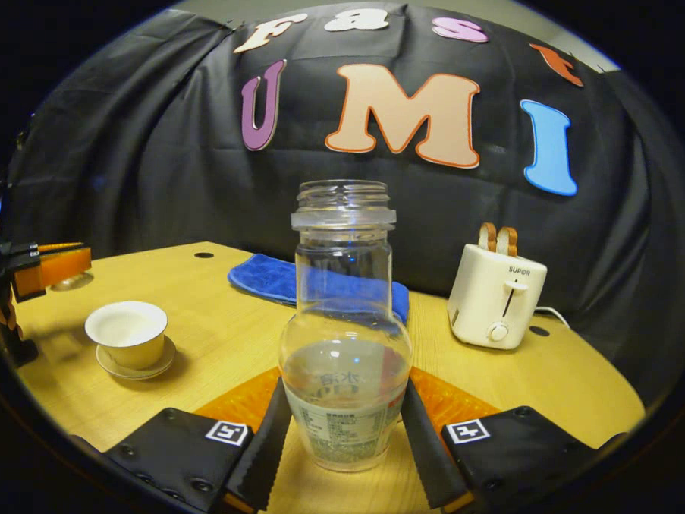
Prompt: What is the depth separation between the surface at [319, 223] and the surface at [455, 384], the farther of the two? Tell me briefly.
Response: 15.0 cm, approximately.

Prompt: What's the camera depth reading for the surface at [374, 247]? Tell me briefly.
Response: Looks like 9.1 cm.

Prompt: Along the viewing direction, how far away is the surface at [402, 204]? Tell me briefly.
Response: Roughly 56.3 cm.

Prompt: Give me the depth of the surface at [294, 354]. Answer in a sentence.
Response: The surface at [294, 354] sits about 9.4 cm away.

